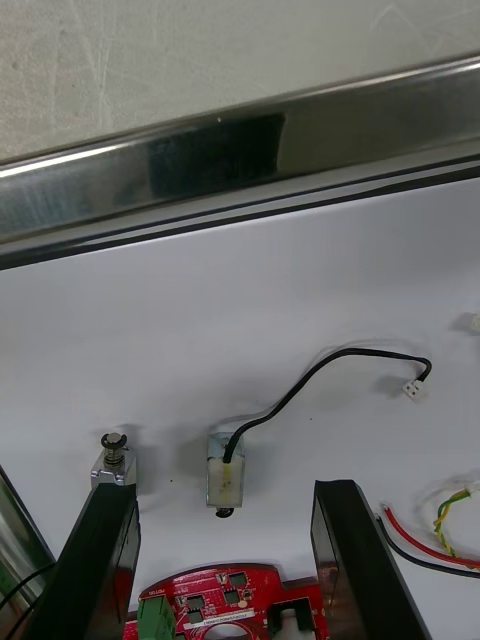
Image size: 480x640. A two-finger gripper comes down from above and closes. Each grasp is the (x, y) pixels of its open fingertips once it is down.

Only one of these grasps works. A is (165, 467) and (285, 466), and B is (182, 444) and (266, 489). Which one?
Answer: A

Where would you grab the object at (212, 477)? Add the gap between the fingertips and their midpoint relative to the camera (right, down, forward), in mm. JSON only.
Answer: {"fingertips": [[172, 469], [278, 466]], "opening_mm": 33, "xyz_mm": [-1, 49, 121]}

